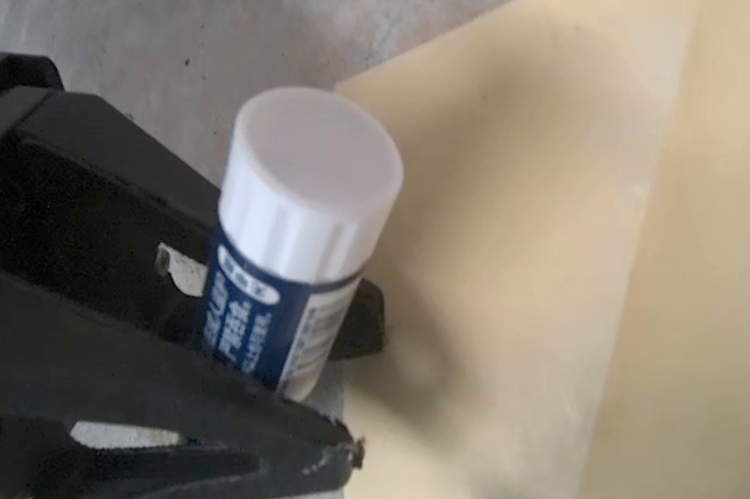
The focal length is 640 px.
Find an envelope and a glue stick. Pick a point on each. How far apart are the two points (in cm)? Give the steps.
Envelope: at (657, 381), depth ≈ 9.6 cm
Glue stick: at (315, 160), depth ≈ 9.0 cm
Difference in the image plane ≈ 5.9 cm
Depth difference = 9.6 - 9.0 = 0.6 cm
Total distance = √(difference in the image plane² + depth difference²) = √(5.9² + 0.6²) = 5.9 cm
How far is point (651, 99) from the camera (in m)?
0.10
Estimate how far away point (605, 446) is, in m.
0.10
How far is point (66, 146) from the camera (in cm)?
12.3
